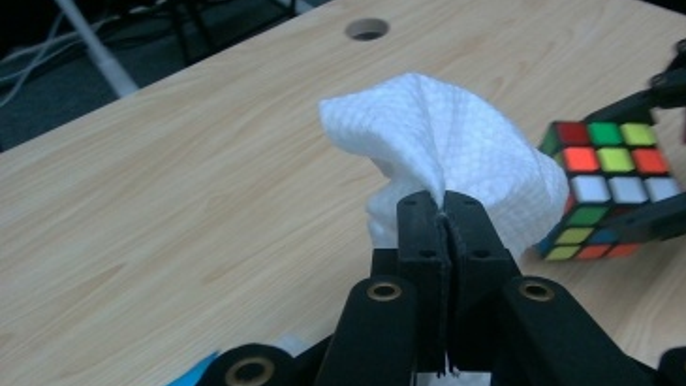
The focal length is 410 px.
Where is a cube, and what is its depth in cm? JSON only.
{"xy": [609, 159], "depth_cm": 20.8}
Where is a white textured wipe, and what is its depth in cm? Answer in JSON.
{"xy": [438, 140], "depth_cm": 14.4}
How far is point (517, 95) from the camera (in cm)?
37.0
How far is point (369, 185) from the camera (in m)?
0.314
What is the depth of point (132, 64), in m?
1.553
